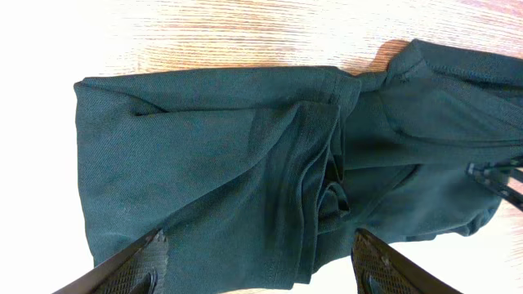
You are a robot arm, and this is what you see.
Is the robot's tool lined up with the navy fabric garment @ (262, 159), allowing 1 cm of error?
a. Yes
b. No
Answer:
b
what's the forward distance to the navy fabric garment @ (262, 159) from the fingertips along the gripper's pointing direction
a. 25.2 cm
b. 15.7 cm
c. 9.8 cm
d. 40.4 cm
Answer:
c
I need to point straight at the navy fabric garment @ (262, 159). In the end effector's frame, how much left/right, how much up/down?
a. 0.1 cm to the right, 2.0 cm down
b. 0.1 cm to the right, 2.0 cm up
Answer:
a
